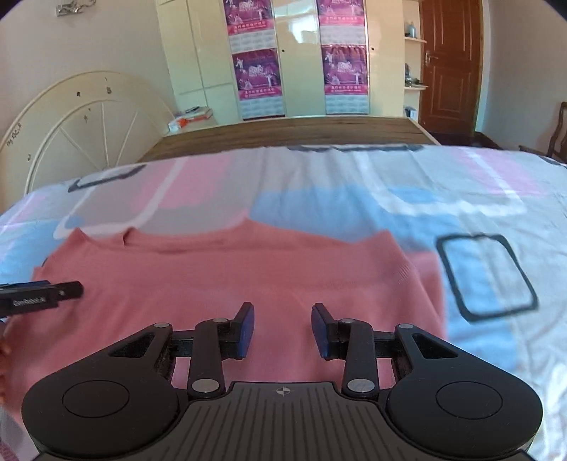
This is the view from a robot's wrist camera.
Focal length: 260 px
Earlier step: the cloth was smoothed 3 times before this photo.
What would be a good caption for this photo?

A black gripper reaches over a rumpled pink cloth on a bed in a room with posters on the far wall.

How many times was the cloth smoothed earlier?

3 times

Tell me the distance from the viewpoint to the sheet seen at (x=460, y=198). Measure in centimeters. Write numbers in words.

Twenty-nine centimetres.

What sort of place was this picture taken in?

It looks like a bedroom, with a bed in front and a wooden door at the back right.

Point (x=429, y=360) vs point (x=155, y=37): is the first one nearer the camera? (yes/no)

Yes.

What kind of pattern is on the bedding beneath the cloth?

It has broad, soft-edged patches of pale blue, pink, white and grey.

